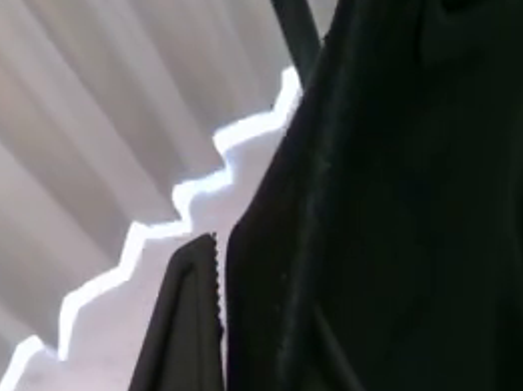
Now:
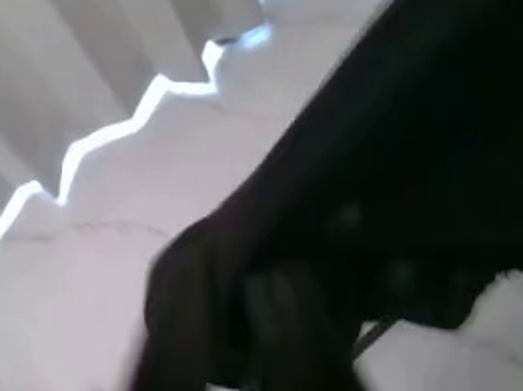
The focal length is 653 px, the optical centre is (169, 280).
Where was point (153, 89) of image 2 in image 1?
[132, 236]
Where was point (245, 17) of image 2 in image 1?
[206, 160]
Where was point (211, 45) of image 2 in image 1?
[179, 188]
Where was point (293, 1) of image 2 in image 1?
[245, 149]
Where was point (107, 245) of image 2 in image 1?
[103, 389]
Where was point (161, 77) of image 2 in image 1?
[136, 223]
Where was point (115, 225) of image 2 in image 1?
[109, 370]
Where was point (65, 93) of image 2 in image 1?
[51, 256]
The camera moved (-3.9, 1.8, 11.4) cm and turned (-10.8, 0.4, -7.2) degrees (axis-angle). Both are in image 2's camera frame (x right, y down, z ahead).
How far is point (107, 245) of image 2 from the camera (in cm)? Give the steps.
Same point in image 1: (103, 389)
Lens distortion: small
Corrected for the turn = (103, 389) rotated by (10.8, -0.4, 7.2) degrees = (94, 256)
Disparity in x = 94 - 107 = -13 px
Pixels from centre = 94 - 169 = -75 px
Depth = (focal length · move right - pixels from centre · move ahead) / disparity = (653 · (-3.9) - (-75) · 11.4) / (-13) = (-2546.7 - (-855)) / (-13) = -1691.7 / (-13) = 130.1 cm
